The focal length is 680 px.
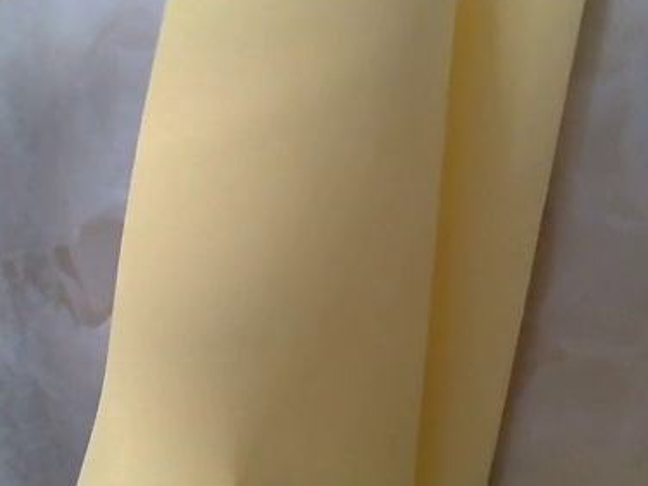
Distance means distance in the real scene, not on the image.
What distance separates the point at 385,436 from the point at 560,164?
43mm

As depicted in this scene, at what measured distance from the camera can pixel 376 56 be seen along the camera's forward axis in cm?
8.7

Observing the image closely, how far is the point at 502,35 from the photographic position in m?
0.081

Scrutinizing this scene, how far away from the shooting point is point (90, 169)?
16.0 centimetres

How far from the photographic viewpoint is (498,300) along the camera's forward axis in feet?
0.281

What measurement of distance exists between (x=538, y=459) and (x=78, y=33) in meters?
0.130

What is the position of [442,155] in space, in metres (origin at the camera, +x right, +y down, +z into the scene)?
(0.015, -0.011, 0.084)

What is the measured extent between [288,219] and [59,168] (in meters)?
0.095

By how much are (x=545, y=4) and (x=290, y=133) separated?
37 mm

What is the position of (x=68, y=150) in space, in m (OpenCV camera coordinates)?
(-0.060, -0.021, 0.166)

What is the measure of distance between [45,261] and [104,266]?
3.1 centimetres

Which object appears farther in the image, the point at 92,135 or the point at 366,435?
the point at 92,135

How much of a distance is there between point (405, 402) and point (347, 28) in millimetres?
50

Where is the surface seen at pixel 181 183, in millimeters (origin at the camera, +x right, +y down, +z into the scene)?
(-23, -10, 114)

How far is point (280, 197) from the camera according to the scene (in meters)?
0.098

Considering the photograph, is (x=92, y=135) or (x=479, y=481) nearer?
(x=479, y=481)

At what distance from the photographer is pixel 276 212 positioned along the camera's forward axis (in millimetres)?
99

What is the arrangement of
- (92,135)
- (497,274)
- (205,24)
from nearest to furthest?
(497,274) → (205,24) → (92,135)

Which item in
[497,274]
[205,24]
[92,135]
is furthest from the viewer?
[92,135]

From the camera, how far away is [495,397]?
0.088 meters

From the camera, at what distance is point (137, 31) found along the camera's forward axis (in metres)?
0.140

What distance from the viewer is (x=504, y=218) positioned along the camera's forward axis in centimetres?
8.4

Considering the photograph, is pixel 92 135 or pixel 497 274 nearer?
pixel 497 274
